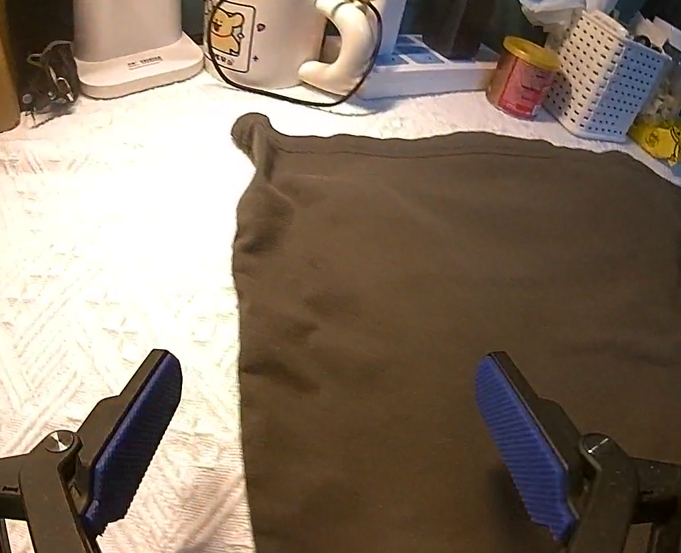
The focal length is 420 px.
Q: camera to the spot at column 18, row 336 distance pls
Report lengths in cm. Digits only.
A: 13.9
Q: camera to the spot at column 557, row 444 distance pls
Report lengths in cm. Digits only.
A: 7.0
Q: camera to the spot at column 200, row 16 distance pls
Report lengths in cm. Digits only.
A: 29.3
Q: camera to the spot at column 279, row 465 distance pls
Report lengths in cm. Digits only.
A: 13.5
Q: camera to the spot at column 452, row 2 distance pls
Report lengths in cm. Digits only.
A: 28.8
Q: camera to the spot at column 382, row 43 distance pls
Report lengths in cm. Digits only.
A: 28.9
